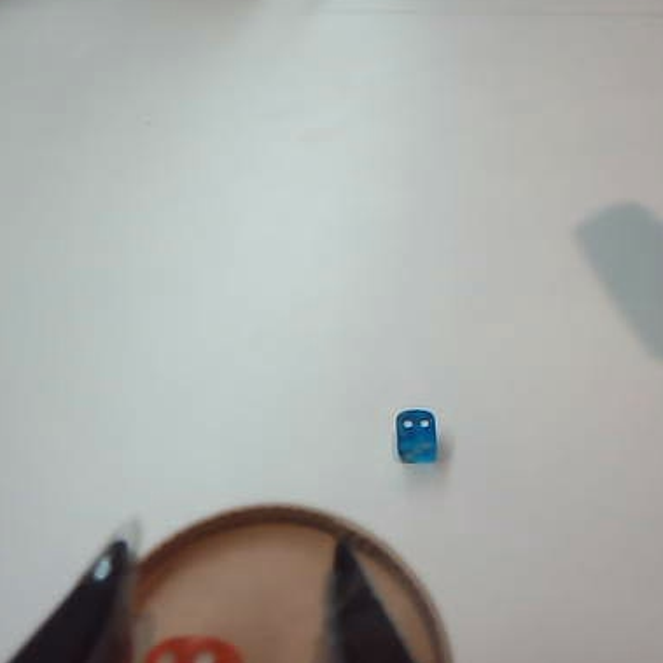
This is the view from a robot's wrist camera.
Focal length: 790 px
How far left or right should I steer the arm to line up with the blue cube at [417, 429], in m? Digits only. Positive means right.
=> 0.041
What advance is still needed to bring the fingertips level with the blue cube at [417, 429], in m? Digits only.
=> 0.116
